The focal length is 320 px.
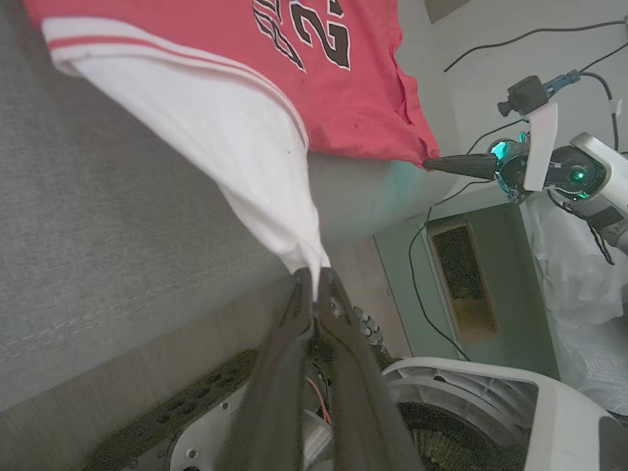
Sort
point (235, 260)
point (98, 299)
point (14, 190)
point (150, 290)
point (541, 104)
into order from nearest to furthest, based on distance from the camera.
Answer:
point (14, 190) < point (98, 299) < point (150, 290) < point (235, 260) < point (541, 104)

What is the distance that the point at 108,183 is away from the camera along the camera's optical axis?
0.553 feet

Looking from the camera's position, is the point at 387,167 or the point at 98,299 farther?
the point at 387,167

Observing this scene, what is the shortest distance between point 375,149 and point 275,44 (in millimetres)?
132

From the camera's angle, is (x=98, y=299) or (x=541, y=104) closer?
(x=98, y=299)

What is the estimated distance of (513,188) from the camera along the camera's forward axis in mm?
355

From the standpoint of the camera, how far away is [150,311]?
190mm

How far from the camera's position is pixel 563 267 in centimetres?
69.9

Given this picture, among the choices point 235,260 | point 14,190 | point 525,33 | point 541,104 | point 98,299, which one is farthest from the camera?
point 525,33

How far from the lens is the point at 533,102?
1.052 ft

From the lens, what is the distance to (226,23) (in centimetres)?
21.8

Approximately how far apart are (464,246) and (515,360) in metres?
0.363

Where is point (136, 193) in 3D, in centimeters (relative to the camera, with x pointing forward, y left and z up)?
(17.9, 10.0, 2.3)

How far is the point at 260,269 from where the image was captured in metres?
0.255

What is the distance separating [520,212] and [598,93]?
0.387 metres

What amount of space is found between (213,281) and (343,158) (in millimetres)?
184

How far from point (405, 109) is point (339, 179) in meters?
0.140

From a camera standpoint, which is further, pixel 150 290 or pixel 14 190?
pixel 150 290

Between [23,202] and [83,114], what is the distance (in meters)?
0.052

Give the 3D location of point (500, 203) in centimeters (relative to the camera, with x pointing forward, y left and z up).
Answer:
(79.0, -46.3, 8.0)

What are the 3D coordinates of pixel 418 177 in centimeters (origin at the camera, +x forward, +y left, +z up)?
(49.7, -16.2, 8.9)

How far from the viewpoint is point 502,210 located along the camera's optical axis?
80.5cm

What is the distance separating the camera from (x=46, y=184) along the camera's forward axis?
147 mm
